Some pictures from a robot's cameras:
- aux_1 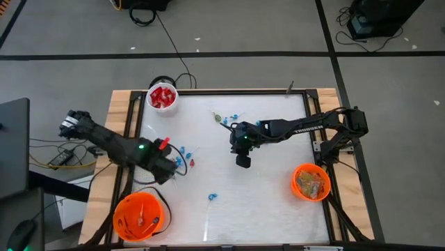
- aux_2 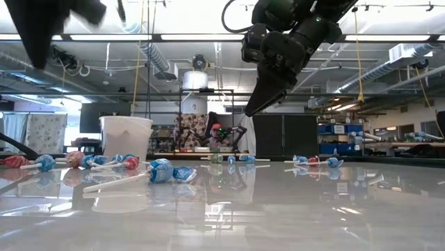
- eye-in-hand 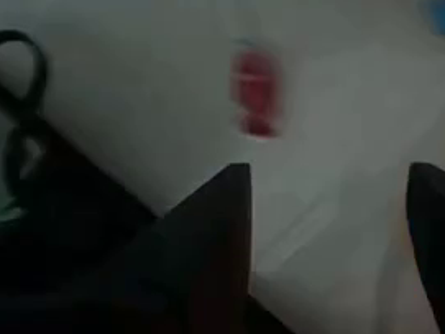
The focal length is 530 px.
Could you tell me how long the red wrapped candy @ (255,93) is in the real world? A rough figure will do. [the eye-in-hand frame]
45 millimeters.
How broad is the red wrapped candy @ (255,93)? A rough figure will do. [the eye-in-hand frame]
24 millimeters.
